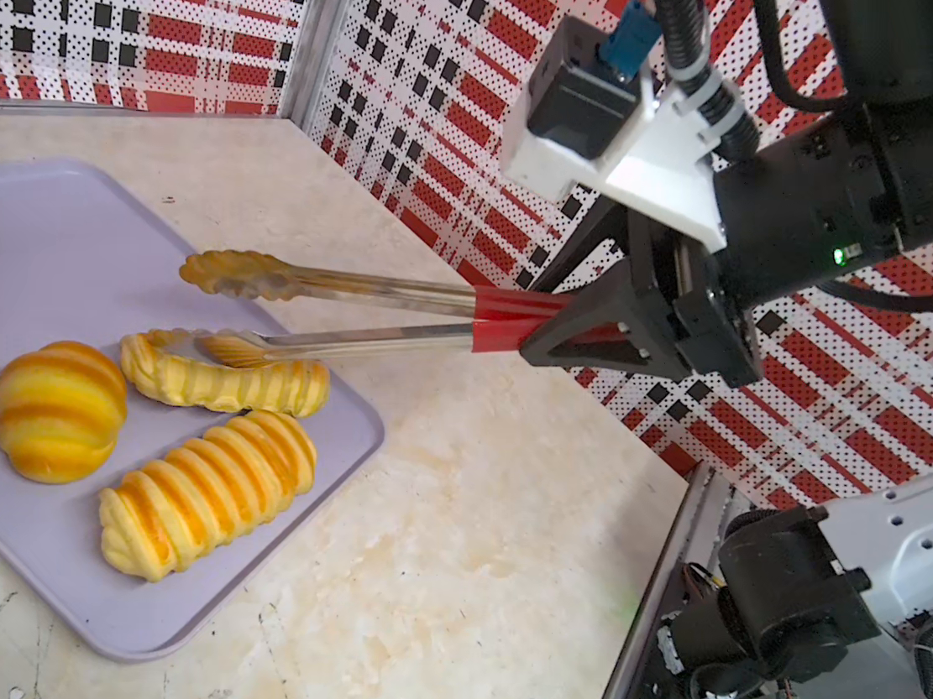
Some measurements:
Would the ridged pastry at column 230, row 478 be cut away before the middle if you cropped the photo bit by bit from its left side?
yes
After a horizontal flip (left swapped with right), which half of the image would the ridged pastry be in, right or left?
right
